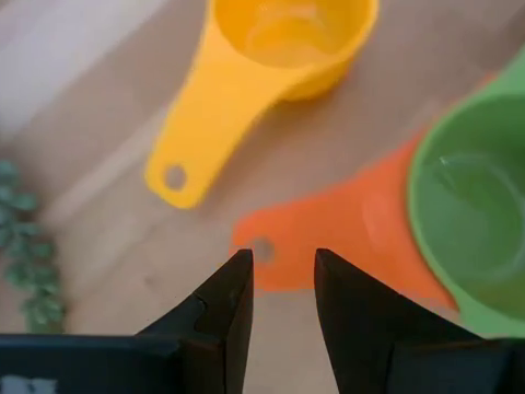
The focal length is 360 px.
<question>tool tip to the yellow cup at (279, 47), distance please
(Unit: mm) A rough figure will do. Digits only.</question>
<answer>126</answer>
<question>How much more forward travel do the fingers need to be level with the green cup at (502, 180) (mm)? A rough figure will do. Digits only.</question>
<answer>46</answer>
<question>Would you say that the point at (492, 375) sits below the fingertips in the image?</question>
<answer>yes</answer>
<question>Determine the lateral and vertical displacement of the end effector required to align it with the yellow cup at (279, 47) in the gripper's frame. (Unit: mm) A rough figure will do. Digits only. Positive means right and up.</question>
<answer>[5, 68]</answer>
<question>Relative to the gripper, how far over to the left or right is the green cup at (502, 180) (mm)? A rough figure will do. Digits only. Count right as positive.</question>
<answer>96</answer>
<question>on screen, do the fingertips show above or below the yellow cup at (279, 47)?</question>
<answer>below</answer>
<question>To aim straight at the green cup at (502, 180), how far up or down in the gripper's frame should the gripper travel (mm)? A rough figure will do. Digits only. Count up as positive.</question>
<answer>13</answer>
